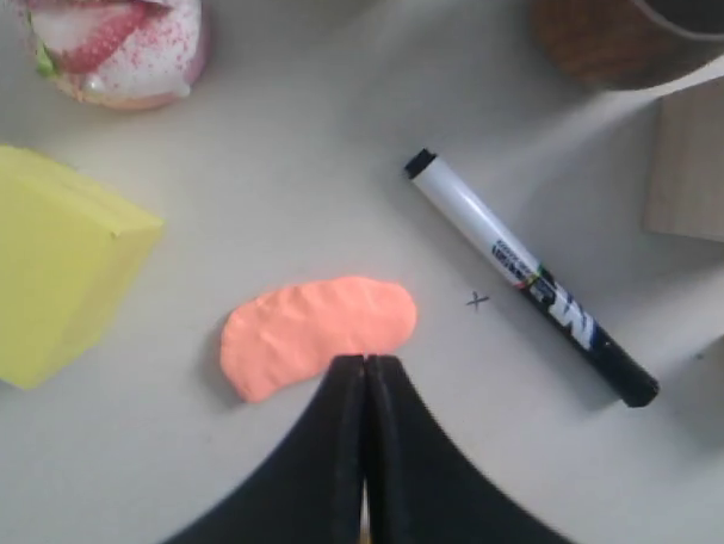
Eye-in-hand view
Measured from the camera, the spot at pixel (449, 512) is 68 mm away.
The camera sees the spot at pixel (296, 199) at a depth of 252 mm.
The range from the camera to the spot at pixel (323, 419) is 90 mm.
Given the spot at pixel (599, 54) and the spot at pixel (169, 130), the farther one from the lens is the spot at pixel (169, 130).
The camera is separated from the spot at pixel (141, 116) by 243 mm.
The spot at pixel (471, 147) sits 255 mm from the camera.
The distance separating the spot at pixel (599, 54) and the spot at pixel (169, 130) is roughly 170 mm.
